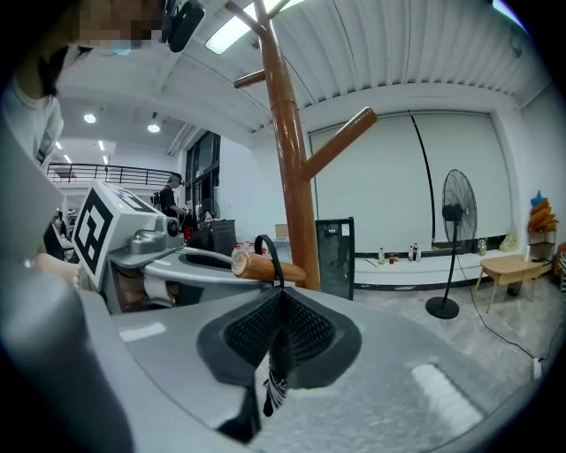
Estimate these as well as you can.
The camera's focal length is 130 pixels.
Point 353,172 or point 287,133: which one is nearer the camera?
point 287,133
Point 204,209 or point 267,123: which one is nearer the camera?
point 267,123
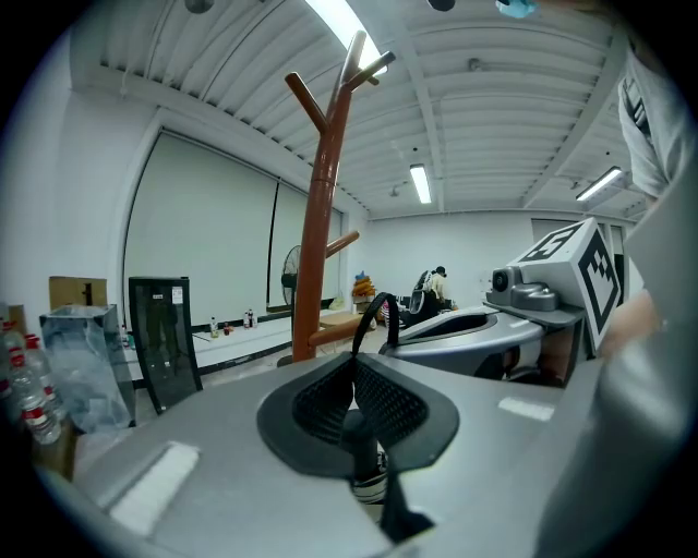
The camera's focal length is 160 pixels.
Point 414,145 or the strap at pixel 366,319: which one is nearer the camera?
strap at pixel 366,319
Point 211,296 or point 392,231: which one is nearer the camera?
point 211,296
